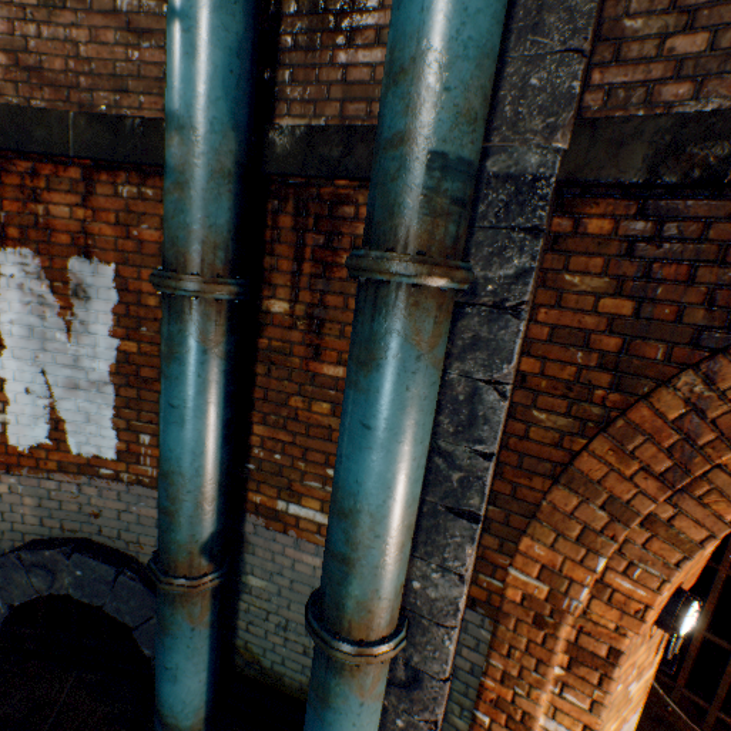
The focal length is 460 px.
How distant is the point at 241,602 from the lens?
3.62m

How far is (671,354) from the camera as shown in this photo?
2.23 m

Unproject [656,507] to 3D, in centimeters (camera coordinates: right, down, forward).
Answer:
(143, 71, 231)

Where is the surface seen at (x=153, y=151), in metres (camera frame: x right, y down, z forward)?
(-1.41, -1.40, 3.01)

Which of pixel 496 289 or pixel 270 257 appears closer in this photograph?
pixel 496 289

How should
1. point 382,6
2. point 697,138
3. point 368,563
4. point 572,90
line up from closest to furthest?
point 697,138, point 572,90, point 368,563, point 382,6

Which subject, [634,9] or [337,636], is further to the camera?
[337,636]

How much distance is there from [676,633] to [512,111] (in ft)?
9.35

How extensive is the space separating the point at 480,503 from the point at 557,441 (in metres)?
0.54

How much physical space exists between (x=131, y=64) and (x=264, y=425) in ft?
8.41

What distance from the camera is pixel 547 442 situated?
101 inches

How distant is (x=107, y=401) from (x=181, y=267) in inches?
62.9

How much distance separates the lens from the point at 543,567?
2485 mm

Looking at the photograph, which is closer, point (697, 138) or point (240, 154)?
point (697, 138)

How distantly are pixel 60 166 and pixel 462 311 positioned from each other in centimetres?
298

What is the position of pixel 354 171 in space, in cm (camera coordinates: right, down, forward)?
(-8, -112, 273)

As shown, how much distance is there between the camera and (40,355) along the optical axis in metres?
3.44

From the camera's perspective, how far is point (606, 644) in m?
2.53

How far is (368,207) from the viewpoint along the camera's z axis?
7.53ft

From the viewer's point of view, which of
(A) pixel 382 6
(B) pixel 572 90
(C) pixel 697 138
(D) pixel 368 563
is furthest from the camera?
(A) pixel 382 6

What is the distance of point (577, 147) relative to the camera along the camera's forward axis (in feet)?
7.42

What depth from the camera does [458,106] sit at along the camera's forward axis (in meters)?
2.04

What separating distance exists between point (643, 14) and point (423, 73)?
105cm
